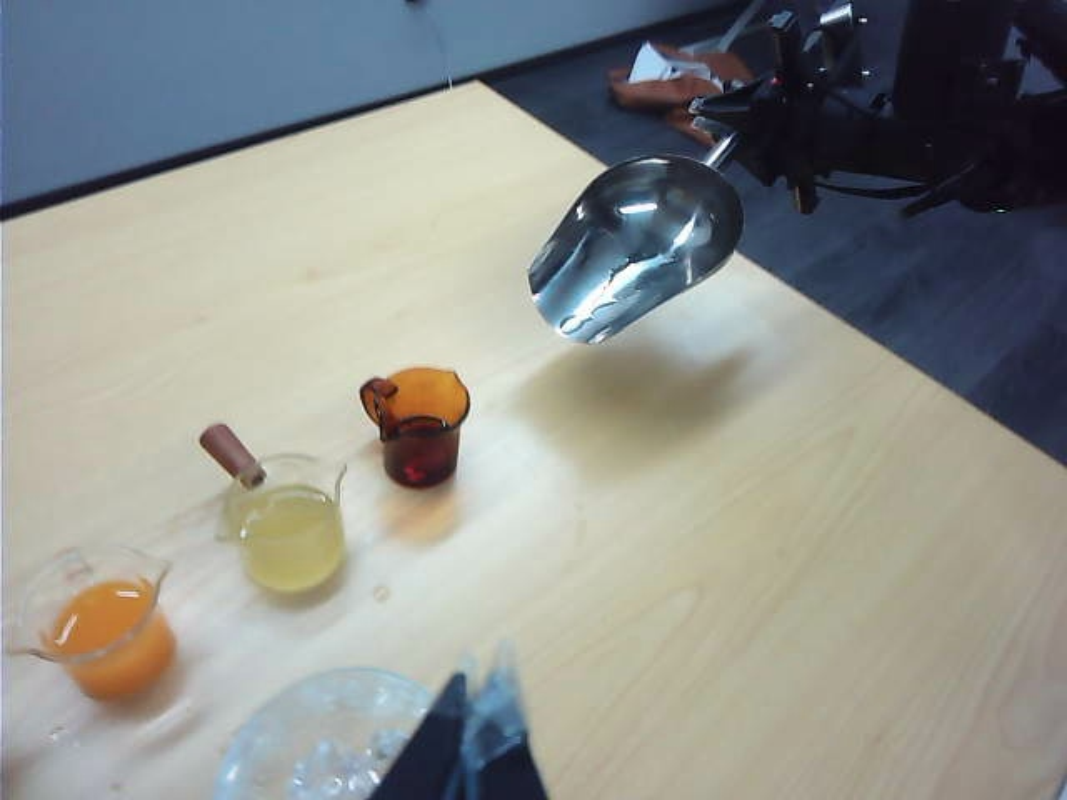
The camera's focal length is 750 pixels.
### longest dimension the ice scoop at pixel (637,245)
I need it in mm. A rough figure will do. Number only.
167

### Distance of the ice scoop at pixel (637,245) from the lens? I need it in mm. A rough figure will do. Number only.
534

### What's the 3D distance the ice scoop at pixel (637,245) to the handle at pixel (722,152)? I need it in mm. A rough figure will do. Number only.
124

